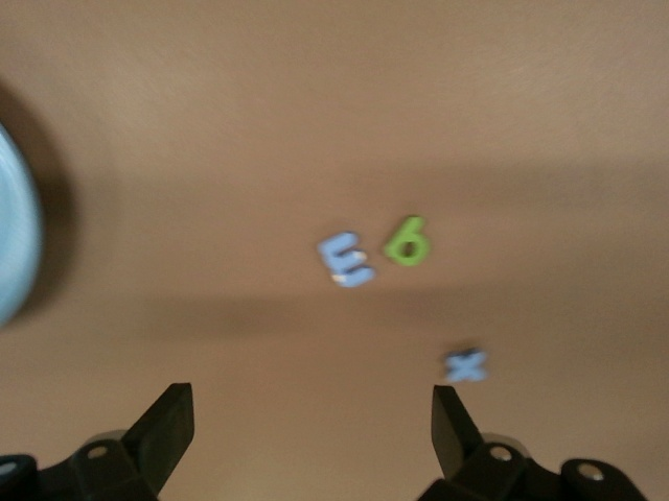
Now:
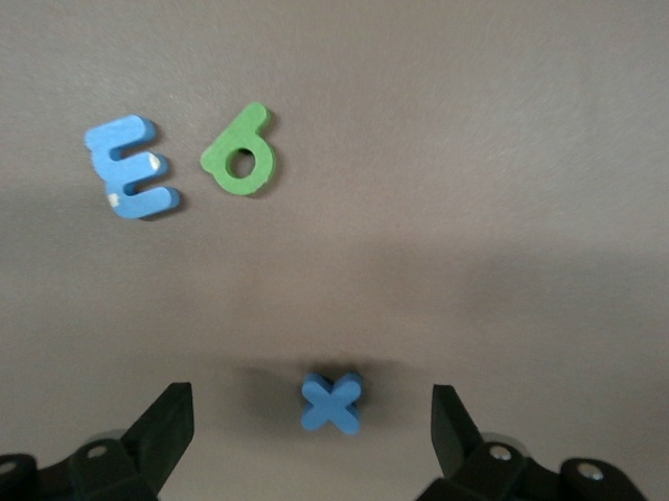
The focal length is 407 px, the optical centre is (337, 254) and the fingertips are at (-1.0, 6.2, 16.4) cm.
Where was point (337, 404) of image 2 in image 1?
[472, 366]
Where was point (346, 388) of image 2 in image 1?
[475, 357]
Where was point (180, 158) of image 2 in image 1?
[372, 249]
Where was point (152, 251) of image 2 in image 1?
[363, 301]
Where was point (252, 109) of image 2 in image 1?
[410, 220]
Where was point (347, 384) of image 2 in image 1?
[477, 355]
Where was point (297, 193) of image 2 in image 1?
[439, 259]
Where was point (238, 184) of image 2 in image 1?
[407, 260]
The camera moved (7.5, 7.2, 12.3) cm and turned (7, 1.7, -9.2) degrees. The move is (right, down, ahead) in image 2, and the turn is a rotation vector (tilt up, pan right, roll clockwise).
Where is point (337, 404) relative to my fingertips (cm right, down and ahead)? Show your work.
In image 1: (472, 366)
Lens distortion: small
Corrected for the turn = (472, 366) rotated by (-7, -1.7, 9.2) degrees = (440, 441)
Disparity in x = 440 − 337 = 103 px
Pixels from centre = 440 − 337 = 103 px
Depth = (focal length × move right − pixels from centre × move ahead) / disparity = (407 × 7.5 − 103 × 12.3) / 103 = (3052.5 − 1266.9) / 103 = 1785.6 / 103 = 17.3 cm
Right of the camera = (x − centre x) × depth / focal length = (337 − 337) × 17.3 / 407 = 0.0 cm
Down from the camera = (y − centre y) × depth / focal length = (404 − 254) × 17.3 / 407 = 6.4 cm
From the fingertips = (right, down, depth) − fingertips = (0.0, 6.4, 17.3) − (-1.0, 6.2, 16.4) = (1.0, 0.2, 0.9) cm
Would closing now pinch that exact spot? maybe
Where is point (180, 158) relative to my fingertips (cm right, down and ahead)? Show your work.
In image 1: (372, 249)
Lens distortion: small
Corrected for the turn = (372, 249) rotated by (-7, -1.7, 9.2) degrees = (356, 303)
Disparity in x = 356 − 180 = 176 px
Pixels from centre = 356 − 337 = 19 px
Depth = (focal length × move right − pixels from centre × move ahead) / disparity = (407 × 7.5 − 19 × 12.3) / 176 = (3052.5 − 233.7) / 176 = 2818.8 / 176 = 16.0 cm
Right of the camera = (x − centre x) × depth / focal length = (180 − 337) × 16.0 / 407 = -6.2 cm
Down from the camera = (y − centre y) × depth / focal length = (158 − 254) × 16.0 / 407 = -3.8 cm
From the fingertips = (right, down, depth) − fingertips = (-6.2, -3.8, 16.0) − (-1.0, 6.2, 16.4) = (-5.2, -10.0, -0.4) cm
Would closing now pinch that exact spot? no
